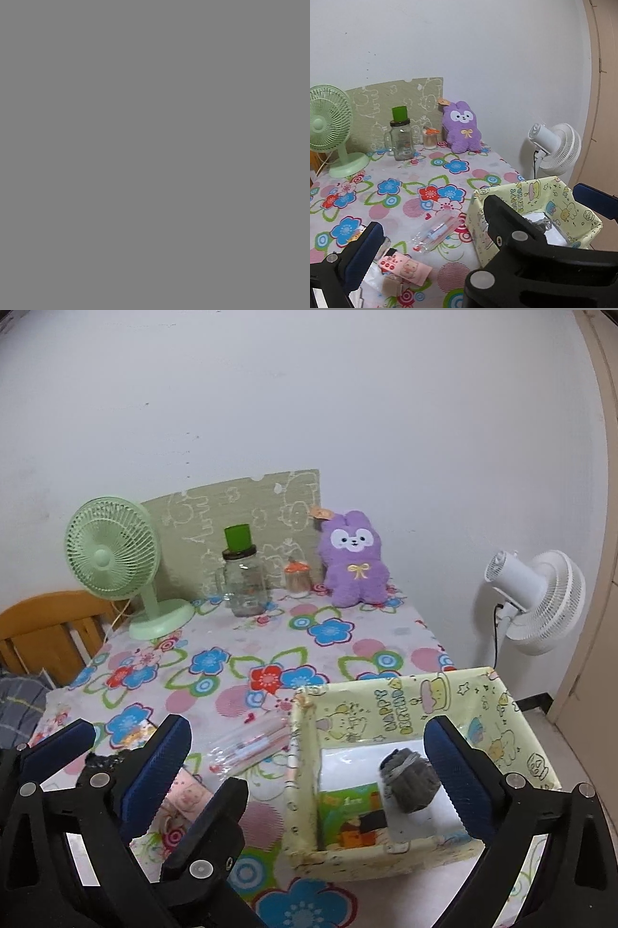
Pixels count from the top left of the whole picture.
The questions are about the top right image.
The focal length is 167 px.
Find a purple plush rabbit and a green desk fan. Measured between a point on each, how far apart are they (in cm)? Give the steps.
Purple plush rabbit: pixel (462, 127), depth ≈ 59.3 cm
Green desk fan: pixel (323, 123), depth ≈ 35.3 cm
Difference across the image ≈ 40.4 cm
Depth difference = 59.3 - 35.3 = 24.0 cm
Total distance = sqrt(difference across the image^2 + depth difference^2) = sqrt(40.4^2 + 24.0^2) = 47.0 cm
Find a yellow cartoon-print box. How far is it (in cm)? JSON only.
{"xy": [573, 204], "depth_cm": 24.3}
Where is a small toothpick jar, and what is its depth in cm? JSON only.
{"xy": [430, 140], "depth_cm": 63.3}
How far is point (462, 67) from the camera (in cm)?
58.0
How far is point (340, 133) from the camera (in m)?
0.406
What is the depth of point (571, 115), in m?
0.838
